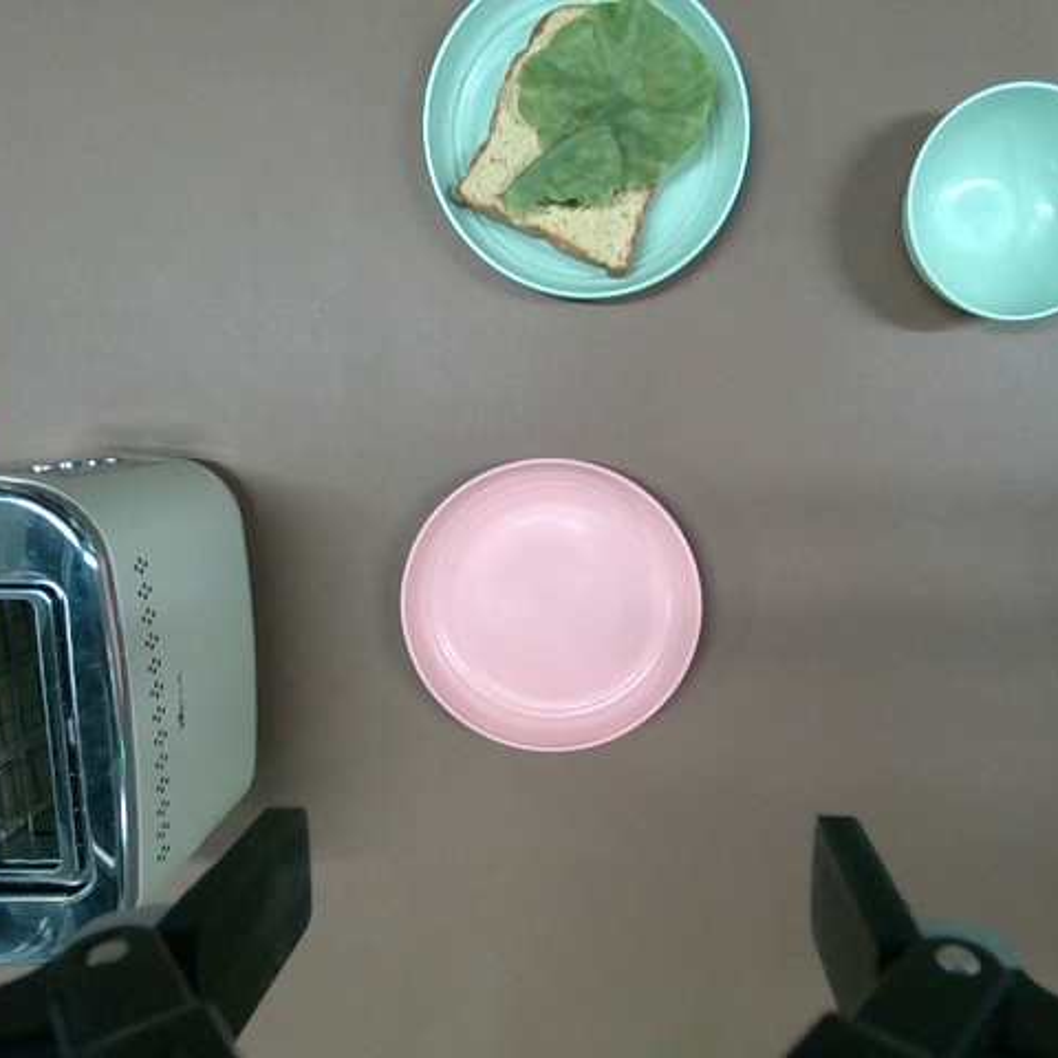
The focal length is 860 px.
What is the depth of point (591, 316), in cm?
55.7
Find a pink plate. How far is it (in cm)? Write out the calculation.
Pixel: (549, 594)
Edge pixels: (402, 605), (702, 605)
Span in the image = 702 − 402 = 300 px
Physical span ≈ 19.9 cm
Depth = focal length × physical span / span in the image = 860 × 19.9 / 300 = 57.0 cm
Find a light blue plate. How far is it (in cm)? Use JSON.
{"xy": [691, 203], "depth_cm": 53.8}
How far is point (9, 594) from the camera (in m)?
0.400
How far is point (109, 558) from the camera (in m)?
0.409
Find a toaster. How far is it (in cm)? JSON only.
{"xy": [78, 600], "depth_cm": 40.1}
